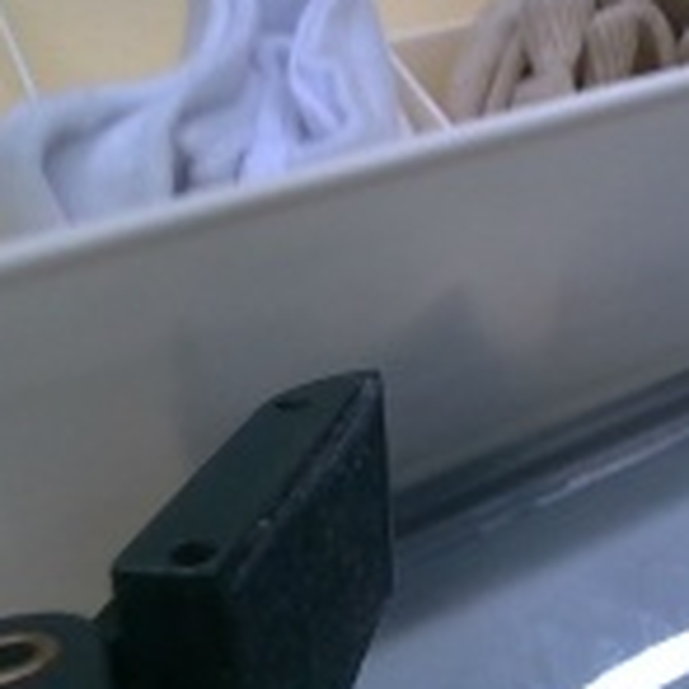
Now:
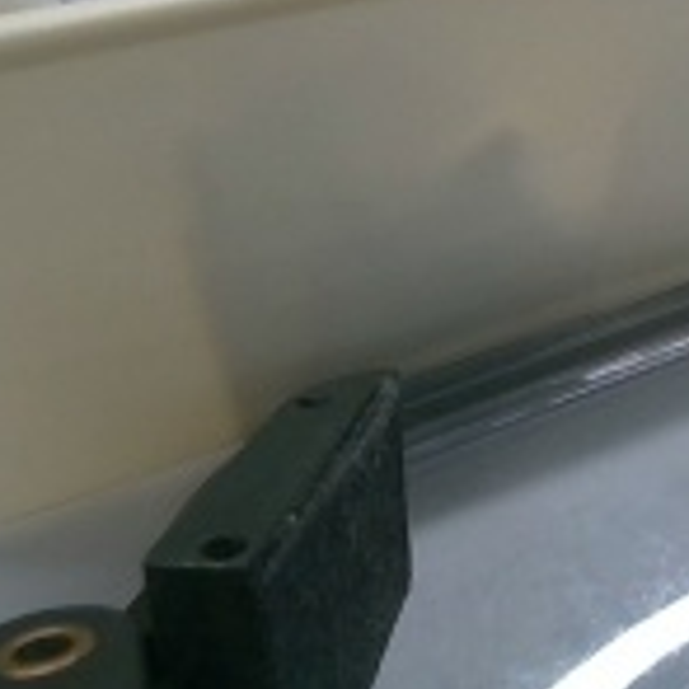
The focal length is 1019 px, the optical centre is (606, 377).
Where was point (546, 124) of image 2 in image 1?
[495, 279]
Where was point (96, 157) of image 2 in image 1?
[95, 345]
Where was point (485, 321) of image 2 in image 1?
[445, 445]
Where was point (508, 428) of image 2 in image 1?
[469, 542]
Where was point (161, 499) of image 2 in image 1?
hidden
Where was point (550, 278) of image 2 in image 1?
[504, 404]
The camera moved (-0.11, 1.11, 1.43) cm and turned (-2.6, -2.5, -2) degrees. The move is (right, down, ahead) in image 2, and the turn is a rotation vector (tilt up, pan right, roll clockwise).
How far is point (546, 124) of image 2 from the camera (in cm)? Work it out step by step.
Match in image 1: (495, 279)
Lens distortion: small
Corrected for the turn = (495, 279) rotated by (2.6, 2.5, 2) degrees = (544, 229)
Disparity in y = 229 − 124 = 105 px
Pixels from centre = 229 − 377 = -148 px
Depth = (focal length × move down − pixels from centre × move ahead) / disparity = (1019 × 1.11 − (-148) × 1.43) / 105 = (1131.09 − (-211.64)) / 105 = 1342.73 / 105 = 12.8 cm
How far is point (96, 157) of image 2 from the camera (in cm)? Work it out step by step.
Match in image 1: (95, 345)
Lens distortion: small
Corrected for the turn = (95, 345) rotated by (2.6, 2.5, 2) degrees = (150, 283)
Disparity in y = 283 − 157 = 126 px
Pixels from centre = 283 − 377 = -94 px
Depth = (focal length × move down − pixels from centre × move ahead) / disparity = (1019 × 1.11 − (-94) × 1.43) / 126 = (1131.09 − (-134.42)) / 126 = 1265.51 / 126 = 10.0 cm
